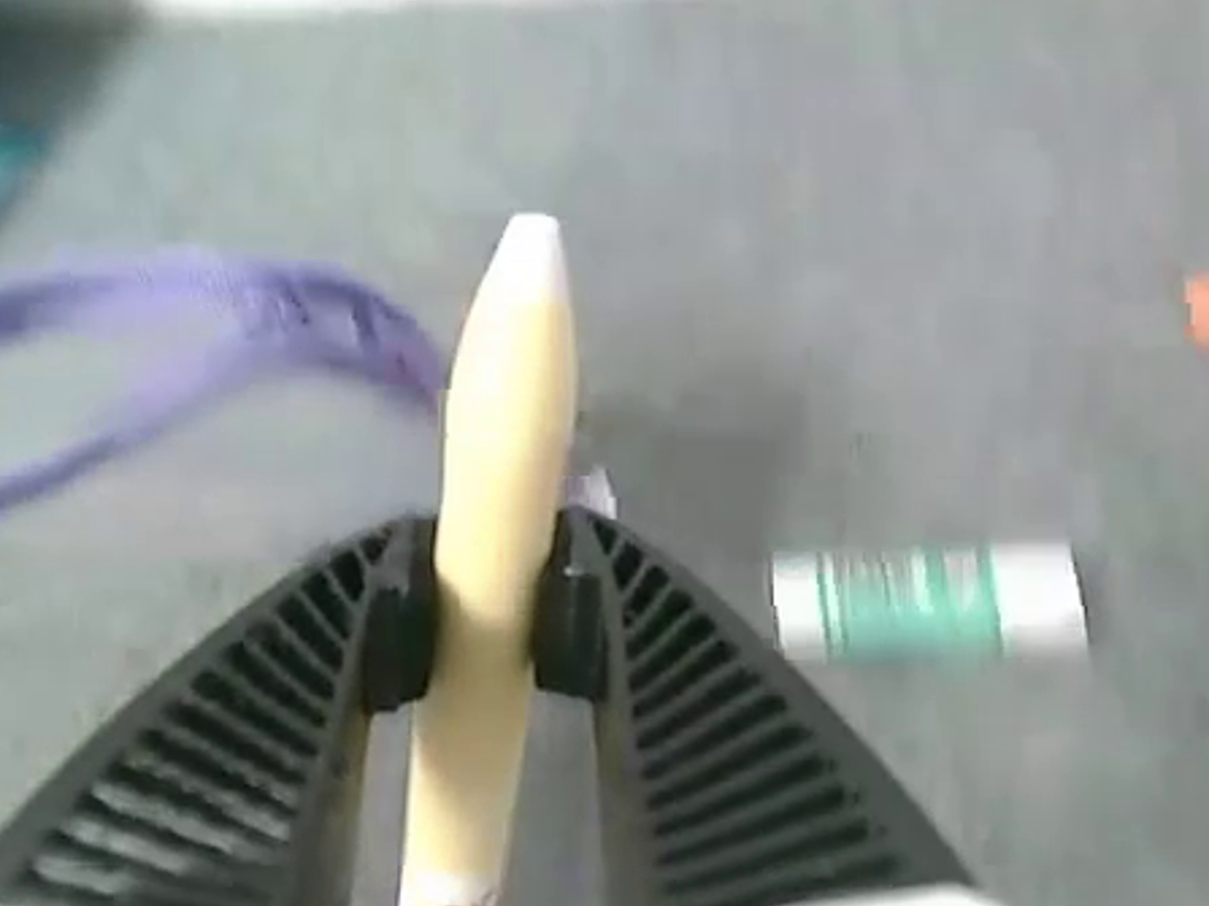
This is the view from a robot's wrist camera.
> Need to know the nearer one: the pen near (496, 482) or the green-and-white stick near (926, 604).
pen
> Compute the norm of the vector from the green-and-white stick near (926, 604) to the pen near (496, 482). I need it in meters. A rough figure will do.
0.27
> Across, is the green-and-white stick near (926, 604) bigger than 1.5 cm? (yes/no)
Yes.
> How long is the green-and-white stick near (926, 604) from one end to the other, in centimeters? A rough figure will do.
8
